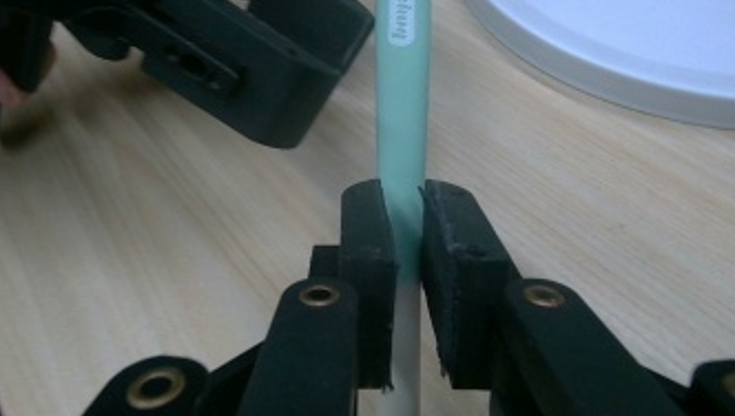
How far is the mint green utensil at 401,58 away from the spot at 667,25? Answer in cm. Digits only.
11.2
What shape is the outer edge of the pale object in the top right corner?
Its outer edge is a smooth, rounded curve.
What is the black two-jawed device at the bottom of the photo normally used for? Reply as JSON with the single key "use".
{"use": "gripping and holding objects"}
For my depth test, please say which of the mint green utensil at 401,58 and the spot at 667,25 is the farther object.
spot at 667,25
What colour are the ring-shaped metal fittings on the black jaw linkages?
Brass or gold
